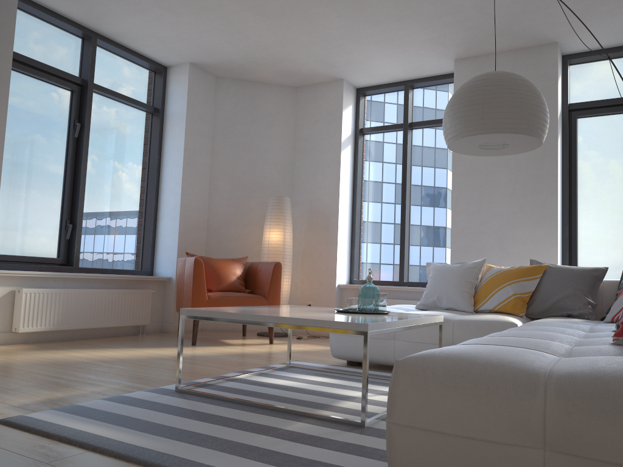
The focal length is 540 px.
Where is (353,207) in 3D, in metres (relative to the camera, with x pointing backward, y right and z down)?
(-6.48, 0.50, -0.32)

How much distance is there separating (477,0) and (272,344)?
3.54 metres

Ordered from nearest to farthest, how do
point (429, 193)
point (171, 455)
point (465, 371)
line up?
point (465, 371) → point (171, 455) → point (429, 193)

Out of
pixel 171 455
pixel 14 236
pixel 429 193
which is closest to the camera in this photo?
pixel 171 455

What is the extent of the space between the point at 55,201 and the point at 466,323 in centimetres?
389

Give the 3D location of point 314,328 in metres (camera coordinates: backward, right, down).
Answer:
(-2.44, 0.01, 0.43)

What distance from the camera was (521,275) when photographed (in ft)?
13.2

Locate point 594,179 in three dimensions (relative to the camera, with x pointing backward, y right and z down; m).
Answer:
(-5.31, 2.79, -0.53)

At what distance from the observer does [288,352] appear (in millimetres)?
3747

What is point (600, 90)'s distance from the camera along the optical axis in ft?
17.6

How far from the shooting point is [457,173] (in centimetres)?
554

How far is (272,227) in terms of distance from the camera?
234 inches

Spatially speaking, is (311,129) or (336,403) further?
(311,129)

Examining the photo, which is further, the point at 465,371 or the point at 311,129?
the point at 311,129

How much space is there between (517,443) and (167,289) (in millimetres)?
4978

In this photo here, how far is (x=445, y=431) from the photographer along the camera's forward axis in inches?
55.6

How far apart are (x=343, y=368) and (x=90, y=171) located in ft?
11.0

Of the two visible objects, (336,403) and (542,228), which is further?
(542,228)

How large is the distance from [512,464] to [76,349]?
377 centimetres

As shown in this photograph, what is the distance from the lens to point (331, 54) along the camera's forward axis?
18.6 ft

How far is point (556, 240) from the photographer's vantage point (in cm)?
500

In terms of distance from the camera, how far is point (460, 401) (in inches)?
55.4

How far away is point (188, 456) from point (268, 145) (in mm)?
5040
